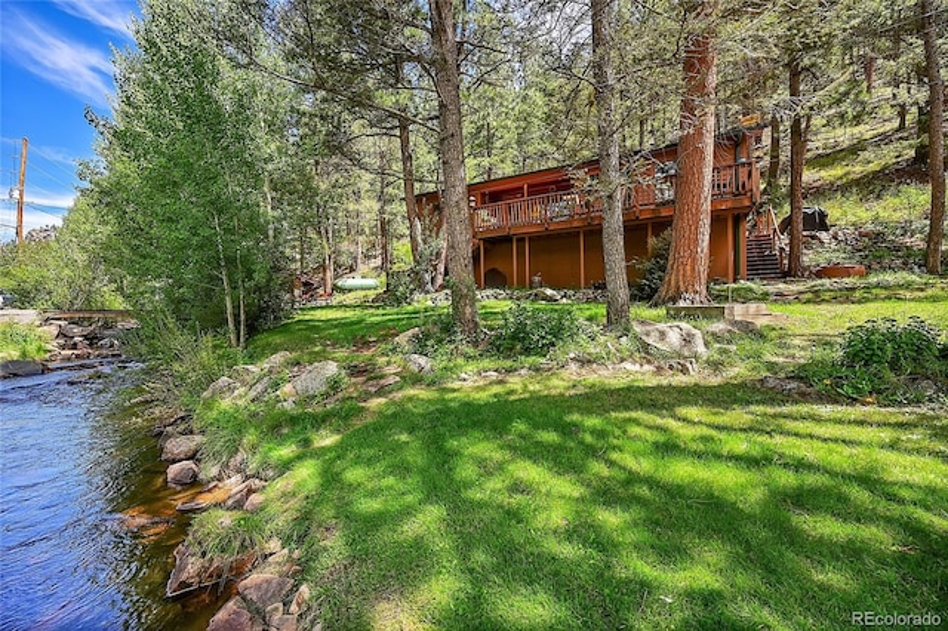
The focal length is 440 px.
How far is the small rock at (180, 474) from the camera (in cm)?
491.0
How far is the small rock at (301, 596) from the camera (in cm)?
264.1
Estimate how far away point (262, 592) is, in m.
2.781
